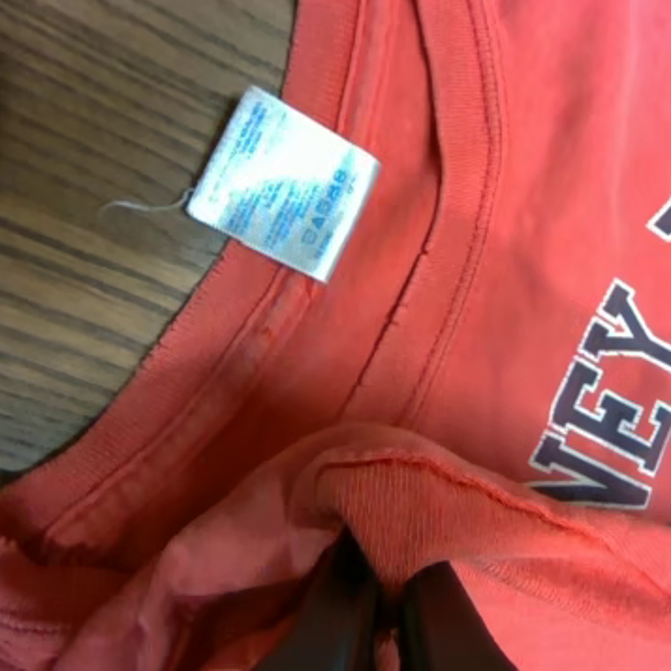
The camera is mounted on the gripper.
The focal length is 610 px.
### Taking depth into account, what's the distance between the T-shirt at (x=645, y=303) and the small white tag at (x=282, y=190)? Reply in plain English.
The segment joining the T-shirt at (x=645, y=303) and the small white tag at (x=282, y=190) has a length of 11.2 cm.

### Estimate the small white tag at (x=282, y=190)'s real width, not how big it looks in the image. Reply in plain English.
From the image, the width of the small white tag at (x=282, y=190) is estimated at 3.6 cm.

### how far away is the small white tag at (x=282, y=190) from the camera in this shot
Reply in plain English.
The z-distance from the camera to the small white tag at (x=282, y=190) is 14.4 cm.

